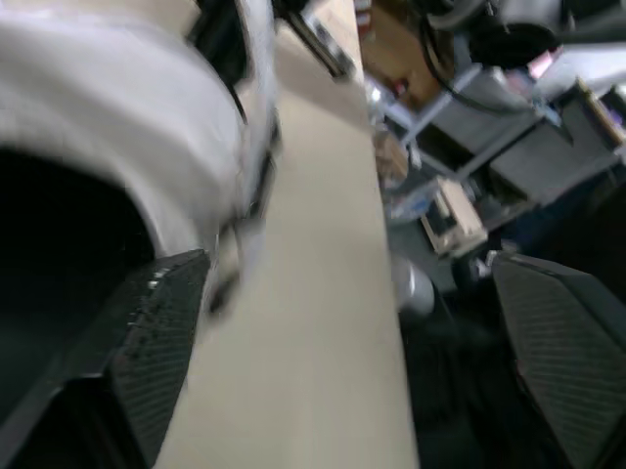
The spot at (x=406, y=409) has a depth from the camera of 204 millimetres.
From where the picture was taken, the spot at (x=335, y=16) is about 423 millimetres away.
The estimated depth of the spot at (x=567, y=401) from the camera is 71 millimetres.
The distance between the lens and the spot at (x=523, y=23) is 285 millimetres.
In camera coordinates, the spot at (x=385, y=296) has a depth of 239 millimetres.
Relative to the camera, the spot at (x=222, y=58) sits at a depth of 179 millimetres.
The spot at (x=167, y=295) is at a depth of 74 millimetres.
